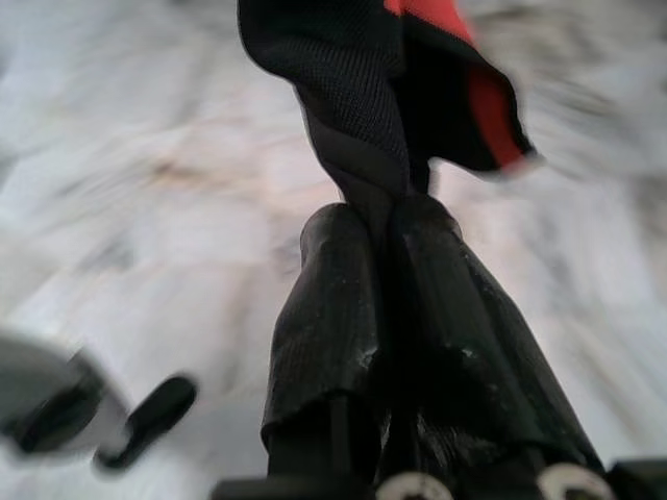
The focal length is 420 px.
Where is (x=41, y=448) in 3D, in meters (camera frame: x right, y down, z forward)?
(-0.263, 0.182, 0.371)

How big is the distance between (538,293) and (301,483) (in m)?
0.846

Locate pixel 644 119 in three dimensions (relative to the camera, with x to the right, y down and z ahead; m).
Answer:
(0.660, -0.269, 0.895)

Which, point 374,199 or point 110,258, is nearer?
point 374,199

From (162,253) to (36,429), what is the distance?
1.629 feet

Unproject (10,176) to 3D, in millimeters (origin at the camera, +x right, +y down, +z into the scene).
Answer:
(-729, -153, 930)

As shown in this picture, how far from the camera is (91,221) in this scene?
2.852ft

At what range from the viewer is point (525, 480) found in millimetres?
60

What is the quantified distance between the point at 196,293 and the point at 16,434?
456 millimetres

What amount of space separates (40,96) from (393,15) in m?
1.249

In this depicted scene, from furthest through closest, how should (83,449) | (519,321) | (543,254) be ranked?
(543,254) → (83,449) → (519,321)

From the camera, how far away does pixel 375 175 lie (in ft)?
0.278

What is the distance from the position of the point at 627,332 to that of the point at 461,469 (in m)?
0.902

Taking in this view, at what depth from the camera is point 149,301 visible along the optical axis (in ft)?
2.603

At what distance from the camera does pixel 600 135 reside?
88.8 cm

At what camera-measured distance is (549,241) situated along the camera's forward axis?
2.724 ft

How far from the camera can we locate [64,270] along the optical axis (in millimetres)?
832

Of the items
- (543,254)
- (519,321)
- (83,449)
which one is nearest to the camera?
(519,321)

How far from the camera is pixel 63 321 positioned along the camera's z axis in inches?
30.33

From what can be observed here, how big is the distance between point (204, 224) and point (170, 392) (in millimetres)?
336

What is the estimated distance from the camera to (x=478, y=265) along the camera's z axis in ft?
0.229

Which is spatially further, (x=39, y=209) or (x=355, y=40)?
(x=39, y=209)

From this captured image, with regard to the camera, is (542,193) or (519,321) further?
(542,193)
